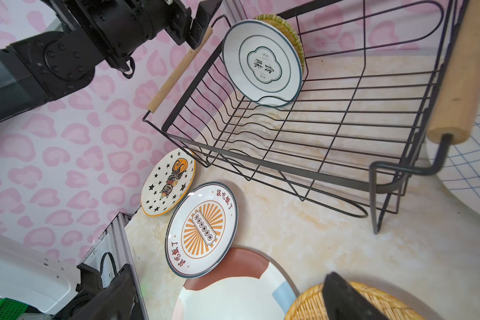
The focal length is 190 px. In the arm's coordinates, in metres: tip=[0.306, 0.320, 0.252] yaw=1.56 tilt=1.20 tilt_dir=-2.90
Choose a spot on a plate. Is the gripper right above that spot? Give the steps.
Plate: pixel (203, 222)
Spot straight below the gripper: (324, 315)
Offset right in the picture: about -0.205 m
Offset up in the picture: about 0.171 m
Picture right, in the arm's axes = (cos(yaw), sin(yaw)) = (cos(1.56), sin(1.56)) = (0.011, 1.000)
Picture up, in the arm's axes = (-sin(yaw), cos(yaw)) = (-1.000, 0.011)
Move = offset right * picture right + offset up * picture up = -0.205 * (0.011, 1.000) + 0.171 * (-1.000, 0.011) = (-0.173, -0.203) m
New position = tip + move = (0.306, 0.320) + (-0.173, -0.203) = (0.133, 0.117) m
Distance to move = sqrt((-0.173)^2 + (-0.203)^2) = 0.267 m
Lined up (within 0.02 m)? 0.267 >= 0.02, so no
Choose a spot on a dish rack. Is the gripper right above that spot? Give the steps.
Dish rack: pixel (332, 148)
Spot straight below the gripper: (324, 315)
Offset right in the picture: about 0.085 m
Offset up in the picture: about 0.234 m
Picture right, in the arm's axes = (cos(yaw), sin(yaw)) = (cos(1.56), sin(1.56)) = (0.011, 1.000)
Picture up, in the arm's axes = (-sin(yaw), cos(yaw)) = (-1.000, 0.011)
Move = offset right * picture right + offset up * picture up = 0.085 * (0.011, 1.000) + 0.234 * (-1.000, 0.011) = (-0.233, 0.088) m
New position = tip + move = (0.306, 0.320) + (-0.233, 0.088) = (0.073, 0.408) m
Distance to move = sqrt((-0.233)^2 + 0.088^2) = 0.249 m
Lined up (within 0.02 m)? 0.249 >= 0.02, so no
